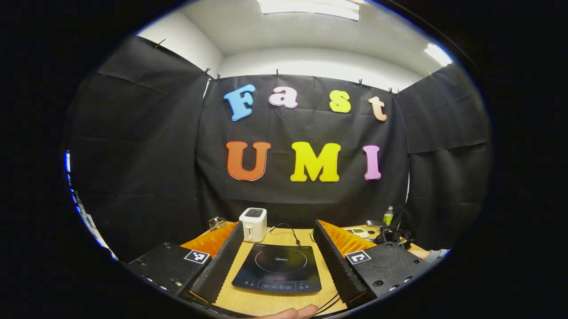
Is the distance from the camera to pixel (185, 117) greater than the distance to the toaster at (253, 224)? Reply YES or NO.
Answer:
YES
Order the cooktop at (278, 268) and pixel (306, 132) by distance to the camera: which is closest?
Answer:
the cooktop at (278, 268)
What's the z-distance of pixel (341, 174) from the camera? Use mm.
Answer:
907 mm
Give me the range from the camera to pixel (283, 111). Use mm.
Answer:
958 mm
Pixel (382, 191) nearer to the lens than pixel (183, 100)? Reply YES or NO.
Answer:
NO
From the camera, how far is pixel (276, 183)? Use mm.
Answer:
906 mm
